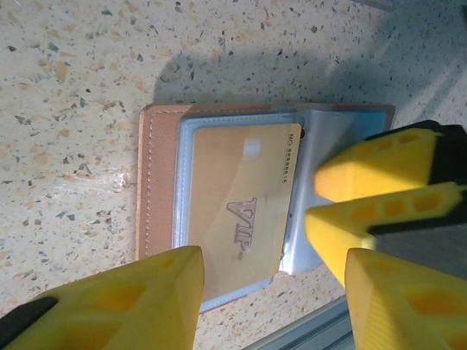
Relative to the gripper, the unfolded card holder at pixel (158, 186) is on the left.
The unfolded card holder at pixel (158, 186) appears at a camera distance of 13cm.
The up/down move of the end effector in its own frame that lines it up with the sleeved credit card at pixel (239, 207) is 2cm down.
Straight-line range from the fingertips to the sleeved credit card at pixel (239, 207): 6cm.
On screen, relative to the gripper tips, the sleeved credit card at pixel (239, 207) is higher.
